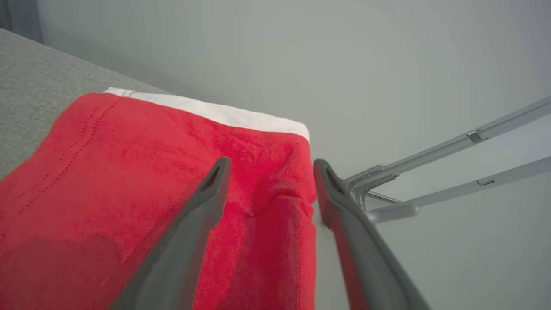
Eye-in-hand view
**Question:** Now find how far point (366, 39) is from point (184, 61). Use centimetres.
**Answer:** 36.0

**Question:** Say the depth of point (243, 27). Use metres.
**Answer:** 0.370

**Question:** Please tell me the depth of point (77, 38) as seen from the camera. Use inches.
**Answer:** 14.7

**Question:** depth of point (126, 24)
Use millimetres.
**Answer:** 357

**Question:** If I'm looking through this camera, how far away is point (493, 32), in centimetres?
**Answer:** 34.7

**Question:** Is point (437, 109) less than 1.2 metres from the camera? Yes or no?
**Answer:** yes

